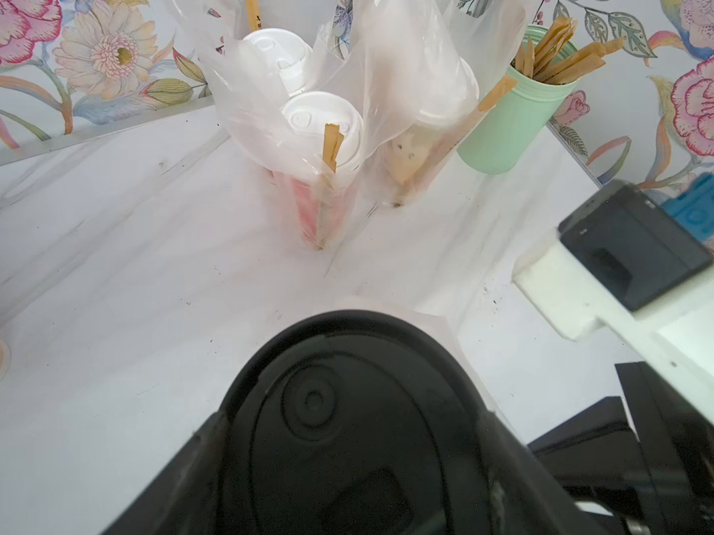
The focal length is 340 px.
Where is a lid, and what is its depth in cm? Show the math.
Pixel: (281, 46)
Endpoints: (270, 66), (302, 39)
Size in the image = sqrt((302 - 270)**2 + (66 - 39)**2) = 42 px
Real size ~ 4.3 cm
Depth = focal length * real size / size in the image = 340 * 4.3 / 42 = 34.8 cm
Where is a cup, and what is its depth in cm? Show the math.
Pixel: (503, 135)
Endpoints: (482, 172), (538, 82)
Size in the image = sqrt((538 - 482)**2 + (172 - 82)**2) = 106 px
Real size ~ 14.2 cm
Depth = focal length * real size / size in the image = 340 * 14.2 / 106 = 45.5 cm
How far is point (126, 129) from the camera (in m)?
0.491
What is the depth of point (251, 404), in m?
0.093
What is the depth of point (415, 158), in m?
0.378
